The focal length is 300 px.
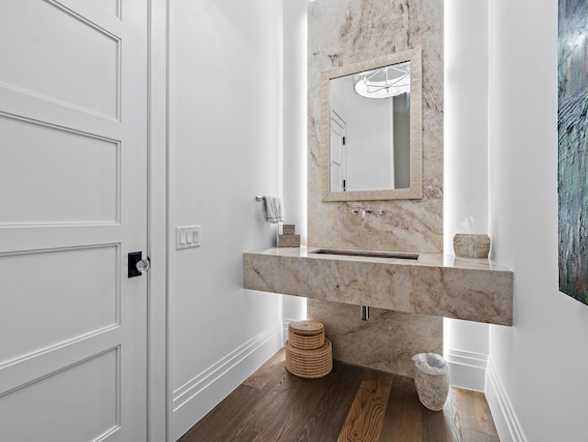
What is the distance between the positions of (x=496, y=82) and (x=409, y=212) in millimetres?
875

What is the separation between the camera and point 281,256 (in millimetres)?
1879

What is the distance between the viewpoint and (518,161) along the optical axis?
4.25 feet

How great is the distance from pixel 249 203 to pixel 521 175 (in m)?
1.50

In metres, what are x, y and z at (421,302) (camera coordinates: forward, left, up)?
(1.53, -0.65, -0.42)

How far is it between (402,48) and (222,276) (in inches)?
76.7

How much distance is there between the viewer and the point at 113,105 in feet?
3.95

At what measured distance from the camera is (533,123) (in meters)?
1.12

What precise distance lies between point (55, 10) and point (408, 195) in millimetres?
1969

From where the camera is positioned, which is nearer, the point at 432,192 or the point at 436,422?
the point at 436,422

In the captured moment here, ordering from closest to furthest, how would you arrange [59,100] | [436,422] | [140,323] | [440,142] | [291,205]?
[59,100] → [140,323] → [436,422] → [440,142] → [291,205]

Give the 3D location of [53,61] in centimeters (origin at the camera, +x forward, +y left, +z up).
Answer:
(101, 82, 54)

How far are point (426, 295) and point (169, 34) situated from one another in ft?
5.87

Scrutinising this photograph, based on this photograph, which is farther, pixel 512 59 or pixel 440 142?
pixel 440 142

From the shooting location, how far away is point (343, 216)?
7.35 ft

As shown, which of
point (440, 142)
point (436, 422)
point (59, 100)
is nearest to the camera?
point (59, 100)

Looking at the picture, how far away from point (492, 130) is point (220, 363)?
2.13 metres

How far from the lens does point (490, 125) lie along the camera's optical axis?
1.83 meters

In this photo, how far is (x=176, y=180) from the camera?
4.82ft

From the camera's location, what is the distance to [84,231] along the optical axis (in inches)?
43.2

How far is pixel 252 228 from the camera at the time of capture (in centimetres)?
211

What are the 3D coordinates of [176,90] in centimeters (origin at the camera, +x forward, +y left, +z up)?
(147, 59, 65)
